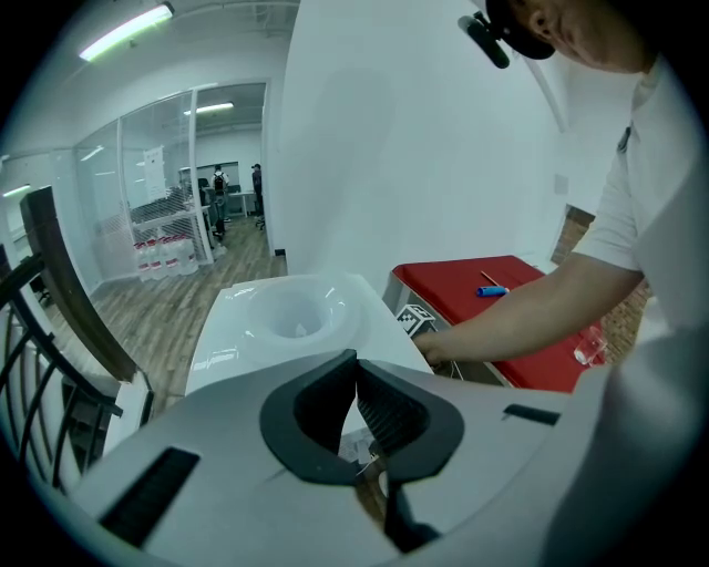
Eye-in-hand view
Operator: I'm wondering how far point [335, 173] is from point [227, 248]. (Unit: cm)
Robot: about 288cm
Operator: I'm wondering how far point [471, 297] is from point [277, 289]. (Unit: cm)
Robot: about 58cm
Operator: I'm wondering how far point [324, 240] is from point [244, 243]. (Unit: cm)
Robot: about 289cm
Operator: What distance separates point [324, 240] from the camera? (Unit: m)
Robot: about 0.48m
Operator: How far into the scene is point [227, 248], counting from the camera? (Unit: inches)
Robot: about 94in
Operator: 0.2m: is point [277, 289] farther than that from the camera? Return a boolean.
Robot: true
